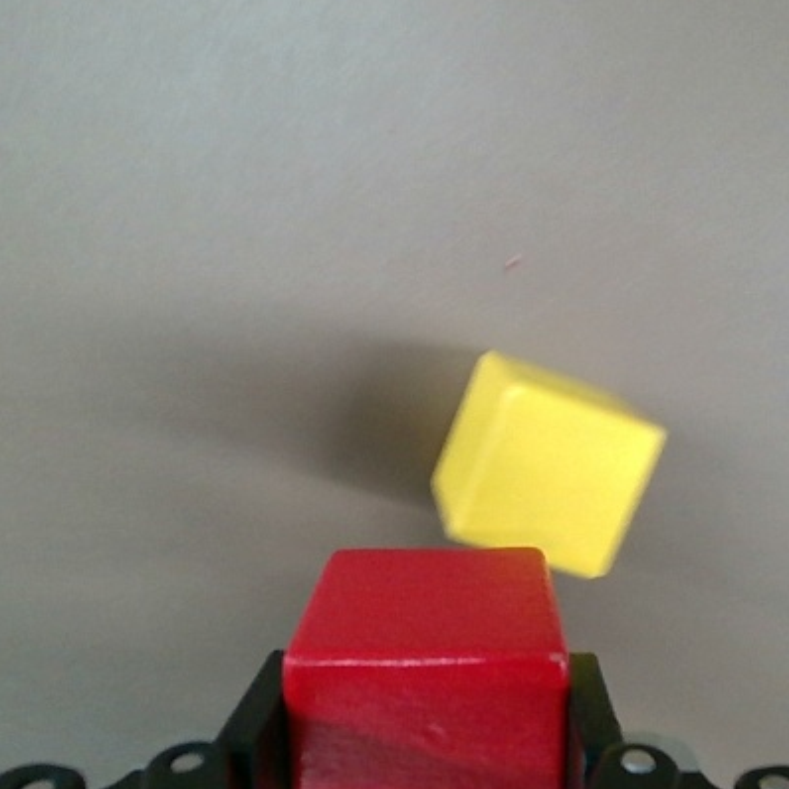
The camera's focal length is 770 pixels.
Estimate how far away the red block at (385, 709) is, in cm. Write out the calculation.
Actual size ≈ 4.8 cm
Edges: (288, 709), (565, 709)
Size in pixels = 565 − 288 = 277 px
Distance = focal length × actual size / size in pixels = 770 × 4.8 / 277 = 13.3 cm
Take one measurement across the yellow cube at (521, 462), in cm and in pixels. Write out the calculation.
Actual size ≈ 6.7 cm
Edges: (448, 435), (637, 506)
Size in pixels = √((637 − 448)² + (506 − 435)²) = 202 px
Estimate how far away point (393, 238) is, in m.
0.245
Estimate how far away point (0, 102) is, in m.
0.218
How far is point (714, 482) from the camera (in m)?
0.286
